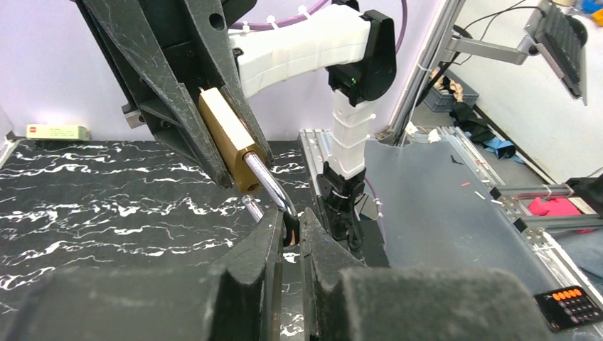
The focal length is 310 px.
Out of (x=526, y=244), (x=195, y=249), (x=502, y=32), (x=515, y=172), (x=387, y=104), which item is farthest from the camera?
(x=502, y=32)

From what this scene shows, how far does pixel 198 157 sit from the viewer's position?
16.9 centimetres

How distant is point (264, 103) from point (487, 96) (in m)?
2.539

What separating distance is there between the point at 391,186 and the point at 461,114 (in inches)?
82.05

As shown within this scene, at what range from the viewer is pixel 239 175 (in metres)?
0.147

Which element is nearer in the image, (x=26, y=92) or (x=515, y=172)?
(x=26, y=92)

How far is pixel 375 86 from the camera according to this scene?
43.4cm

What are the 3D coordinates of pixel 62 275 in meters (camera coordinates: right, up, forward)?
(-0.026, -0.012, 0.034)

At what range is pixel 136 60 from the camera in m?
0.146

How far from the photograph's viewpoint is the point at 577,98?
0.584 meters

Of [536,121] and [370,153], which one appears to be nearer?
[370,153]

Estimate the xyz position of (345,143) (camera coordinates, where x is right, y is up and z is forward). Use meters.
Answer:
(0.088, 0.053, 0.547)

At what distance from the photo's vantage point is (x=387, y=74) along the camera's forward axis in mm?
428

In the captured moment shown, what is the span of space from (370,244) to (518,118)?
94.52 inches

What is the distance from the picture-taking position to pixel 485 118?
103.07 inches

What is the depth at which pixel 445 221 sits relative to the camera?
0.761 m

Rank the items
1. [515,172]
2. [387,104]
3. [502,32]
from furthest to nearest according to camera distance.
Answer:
[502,32] → [515,172] → [387,104]

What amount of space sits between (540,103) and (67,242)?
284.5 cm

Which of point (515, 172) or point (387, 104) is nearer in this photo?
point (387, 104)

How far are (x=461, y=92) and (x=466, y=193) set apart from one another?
209.6cm

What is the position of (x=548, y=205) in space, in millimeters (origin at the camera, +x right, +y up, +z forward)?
(703, -90, 844)

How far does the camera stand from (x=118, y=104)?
2.493ft

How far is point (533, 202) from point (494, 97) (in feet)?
6.960
